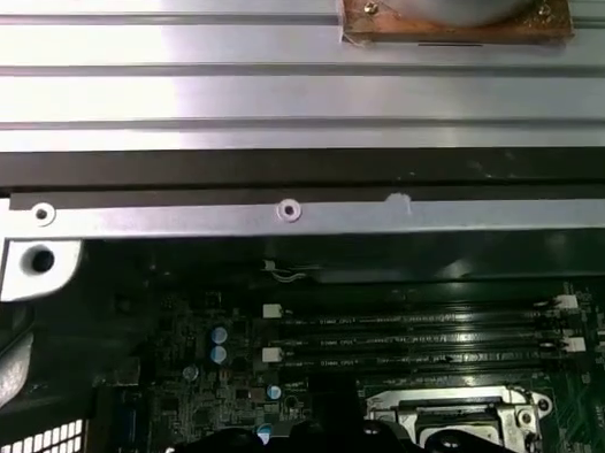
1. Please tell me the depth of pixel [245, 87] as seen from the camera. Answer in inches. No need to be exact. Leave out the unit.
11
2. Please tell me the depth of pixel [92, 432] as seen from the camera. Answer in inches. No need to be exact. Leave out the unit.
7
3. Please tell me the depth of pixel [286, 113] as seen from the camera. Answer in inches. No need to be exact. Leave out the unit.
11
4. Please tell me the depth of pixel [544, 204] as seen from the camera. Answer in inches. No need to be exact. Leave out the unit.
4
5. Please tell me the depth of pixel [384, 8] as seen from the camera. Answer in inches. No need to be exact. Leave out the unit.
12
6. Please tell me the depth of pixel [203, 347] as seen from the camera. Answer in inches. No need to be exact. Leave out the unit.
9
